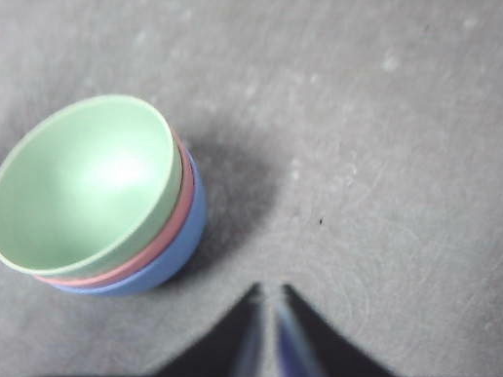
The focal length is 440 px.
### Tell me the sideways distance I'd have to cover to line up with the green bowl at x=84, y=192. No need to be exact.
Left: 17 centimetres

### What distance is the green bowl at x=84, y=192 from the camera at? No need to be exact.
40 centimetres

### does the blue bowl at x=164, y=267 fall within 45 centimetres of gripper tips
Yes

